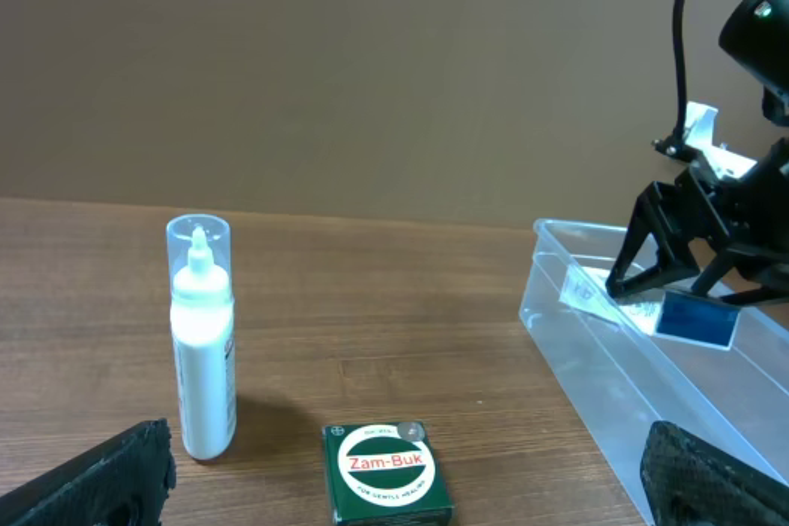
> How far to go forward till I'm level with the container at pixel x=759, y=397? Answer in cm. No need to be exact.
21 cm or so.
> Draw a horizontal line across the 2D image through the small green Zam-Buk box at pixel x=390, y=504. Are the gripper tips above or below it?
The gripper tips appear above the small green Zam-Buk box at pixel x=390, y=504 in the 2D image.
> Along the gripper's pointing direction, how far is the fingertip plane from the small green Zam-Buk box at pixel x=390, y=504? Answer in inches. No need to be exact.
Still 4 in.
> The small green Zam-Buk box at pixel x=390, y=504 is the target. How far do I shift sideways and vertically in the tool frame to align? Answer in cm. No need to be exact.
The gripper should go 1 cm to the left and 15 cm down.
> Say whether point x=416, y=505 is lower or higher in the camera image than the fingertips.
In the camera image, point x=416, y=505 appears lower than the fingertips.
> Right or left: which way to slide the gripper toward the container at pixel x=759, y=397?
Looks like right.
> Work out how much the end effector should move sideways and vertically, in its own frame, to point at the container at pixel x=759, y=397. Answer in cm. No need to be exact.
In the gripper's own frame, pointing the fingers straight at the container at pixel x=759, y=397 calls for a shift of 26 cm to the right and 17 cm down.
